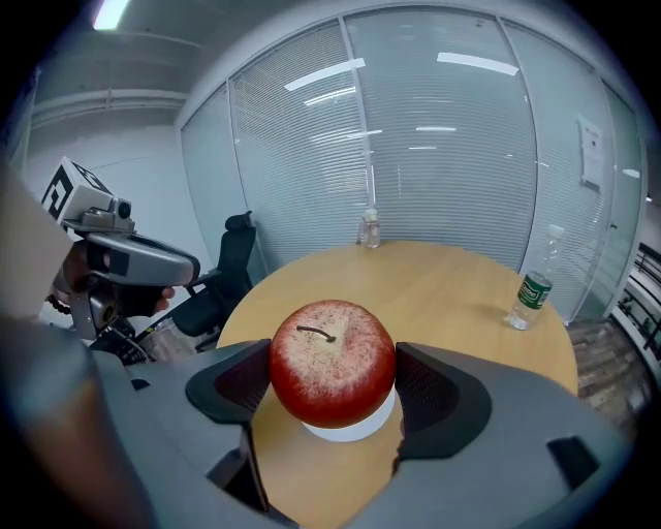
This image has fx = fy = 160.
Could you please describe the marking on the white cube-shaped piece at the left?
It has a bold black-and-white square marker pattern on its sides.
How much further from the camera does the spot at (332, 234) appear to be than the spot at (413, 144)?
~40.9cm
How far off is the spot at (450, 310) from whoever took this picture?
~30.6cm
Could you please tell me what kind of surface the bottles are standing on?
They are standing on a round, light wood-coloured table.
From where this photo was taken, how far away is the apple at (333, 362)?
~6.0cm
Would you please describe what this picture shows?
A gripper holds a red apple above a round table with two clear bottles on it, while another gripper device is held up at the left in a room with glass walls and blinds.
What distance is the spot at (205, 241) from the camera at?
~170.4cm
